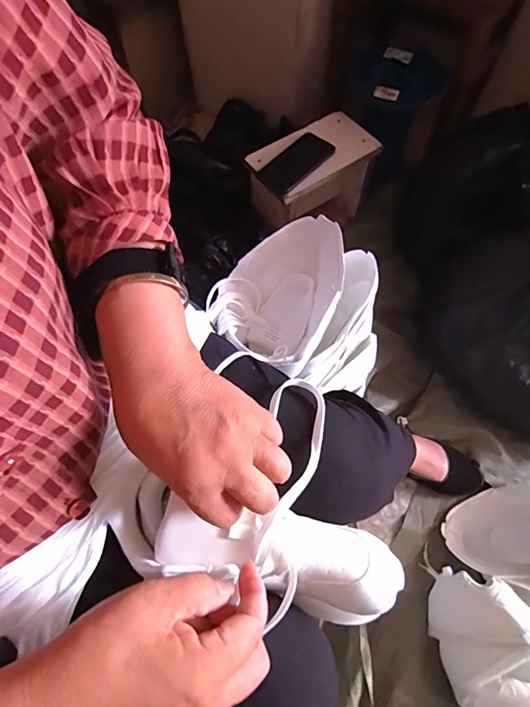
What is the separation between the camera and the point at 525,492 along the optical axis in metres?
0.732

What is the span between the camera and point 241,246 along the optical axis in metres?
0.901

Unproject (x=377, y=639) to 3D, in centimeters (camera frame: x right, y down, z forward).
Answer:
(17.9, 45.4, 66.5)

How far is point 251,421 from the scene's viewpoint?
11.17 inches

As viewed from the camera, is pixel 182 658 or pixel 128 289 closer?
pixel 182 658

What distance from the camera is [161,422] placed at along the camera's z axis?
26.9 centimetres

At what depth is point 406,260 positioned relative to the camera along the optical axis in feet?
3.074

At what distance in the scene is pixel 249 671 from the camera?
0.250 metres

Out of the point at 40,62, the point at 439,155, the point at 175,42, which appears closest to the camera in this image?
the point at 40,62

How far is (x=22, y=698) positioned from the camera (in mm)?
203

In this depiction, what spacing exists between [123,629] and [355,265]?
496mm

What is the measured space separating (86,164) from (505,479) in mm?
816

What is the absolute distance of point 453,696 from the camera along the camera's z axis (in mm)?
641

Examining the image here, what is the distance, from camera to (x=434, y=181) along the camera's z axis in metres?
0.870

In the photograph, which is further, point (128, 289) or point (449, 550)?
point (449, 550)

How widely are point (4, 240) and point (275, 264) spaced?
16.35 inches

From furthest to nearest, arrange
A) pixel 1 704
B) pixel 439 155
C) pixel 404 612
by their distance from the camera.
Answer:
pixel 439 155 → pixel 404 612 → pixel 1 704

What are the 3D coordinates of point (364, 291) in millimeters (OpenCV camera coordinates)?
(141, -87, 595)

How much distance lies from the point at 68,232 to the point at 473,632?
28.81 inches

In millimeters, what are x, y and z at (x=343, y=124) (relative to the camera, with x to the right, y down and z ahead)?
(169, -490, 913)

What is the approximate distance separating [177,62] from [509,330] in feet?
3.300

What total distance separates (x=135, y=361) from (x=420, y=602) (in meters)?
0.677

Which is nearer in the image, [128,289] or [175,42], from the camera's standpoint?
[128,289]
